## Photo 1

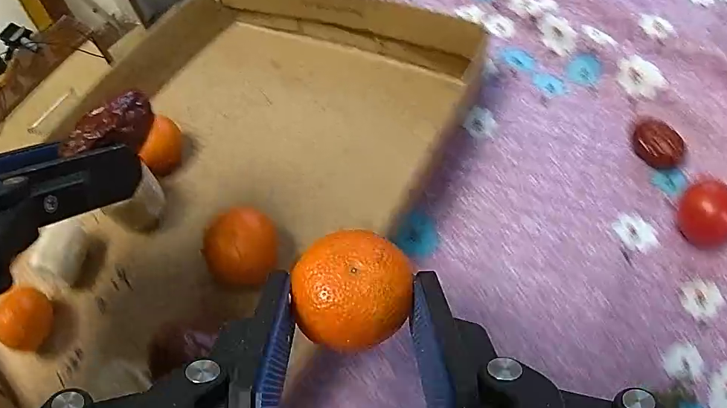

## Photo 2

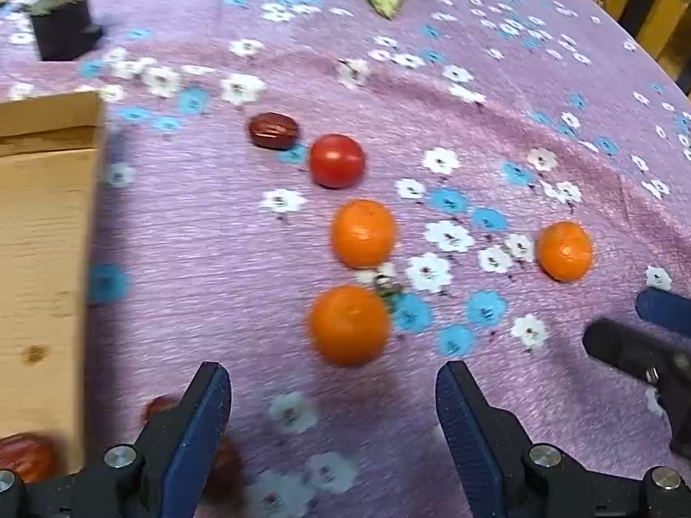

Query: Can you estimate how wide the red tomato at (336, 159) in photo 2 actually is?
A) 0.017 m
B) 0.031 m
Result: B) 0.031 m
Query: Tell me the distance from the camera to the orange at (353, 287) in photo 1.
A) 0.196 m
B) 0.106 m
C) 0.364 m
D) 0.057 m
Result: B) 0.106 m
